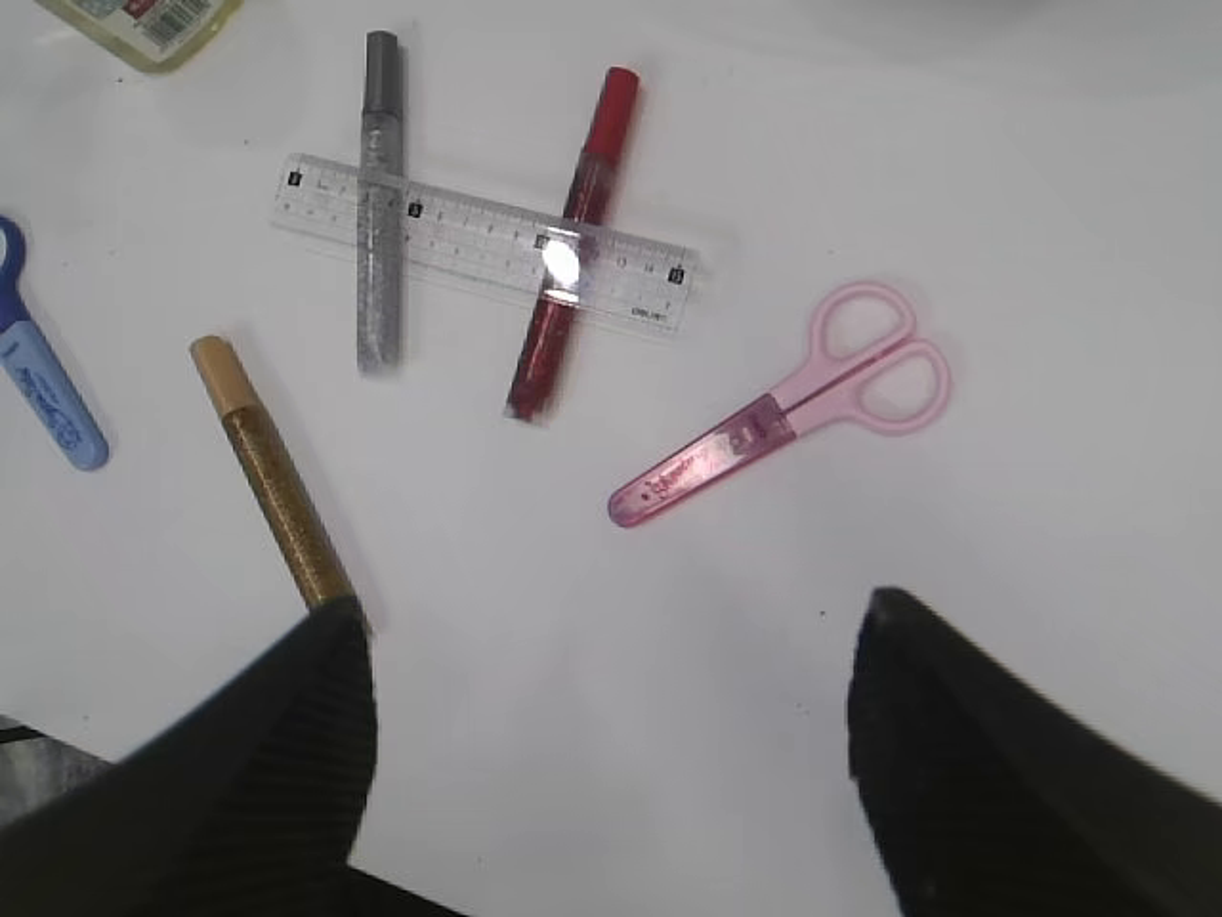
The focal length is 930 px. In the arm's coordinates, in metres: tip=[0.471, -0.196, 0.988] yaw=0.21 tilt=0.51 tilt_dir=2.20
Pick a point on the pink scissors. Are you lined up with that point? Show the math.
Pink scissors: at (825, 392)
Spot straight below the gripper: (726, 517)
Offset right in the image ~ 0.034 m
Offset up in the image ~ 0.043 m
Image right, in the arm's axes = (cos(yaw), sin(yaw)) = (cos(0.21), sin(0.21)) = (0.978, 0.208)
Image up, in the arm's axes = (-sin(yaw), cos(yaw)) = (-0.208, 0.978)
Move = offset right * image right + offset up * image up = 0.034 * (0.978, 0.208) + 0.043 * (-0.208, 0.978) = (0.024, 0.049) m
New position = tip + move = (0.471, -0.196) + (0.024, 0.049) = (0.495, -0.147) m
Distance to move = sqrt(0.024**2 + 0.049**2) = 0.055 m
Lined up (within 0.02 m)? 0.055 >= 0.02, so no
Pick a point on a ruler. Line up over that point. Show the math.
Ruler: at (631, 281)
Spot straight below the gripper: (726, 517)
Offset right in the image ~ -0.032 m
Offset up in the image ~ 0.081 m
Image right, in the arm's axes = (cos(yaw), sin(yaw)) = (cos(0.21), sin(0.21)) = (0.978, 0.208)
Image up, in the arm's axes = (-sin(yaw), cos(yaw)) = (-0.208, 0.978)
Move = offset right * image right + offset up * image up = -0.032 * (0.978, 0.208) + 0.081 * (-0.208, 0.978) = (-0.048, 0.073) m
New position = tip + move = (0.471, -0.196) + (-0.048, 0.073) = (0.423, -0.123) m
Distance to move = sqrt((-0.048)**2 + 0.073**2) = 0.087 m
Lined up before the move (within 0.02 m)? 0.087 >= 0.02, so no
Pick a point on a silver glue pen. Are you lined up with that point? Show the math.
Silver glue pen: at (379, 211)
Spot straight below the gripper: (726, 517)
Offset right in the image ~ -0.125 m
Offset up in the image ~ 0.112 m
Image right, in the arm's axes = (cos(yaw), sin(yaw)) = (cos(0.21), sin(0.21)) = (0.978, 0.208)
Image up, in the arm's axes = (-sin(yaw), cos(yaw)) = (-0.208, 0.978)
Move = offset right * image right + offset up * image up = -0.125 * (0.978, 0.208) + 0.112 * (-0.208, 0.978) = (-0.146, 0.084) m
New position = tip + move = (0.471, -0.196) + (-0.146, 0.084) = (0.325, -0.112) m
Distance to move = sqrt((-0.146)**2 + 0.084**2) = 0.168 m
Lined up (within 0.02 m)? 0.168 >= 0.02, so no
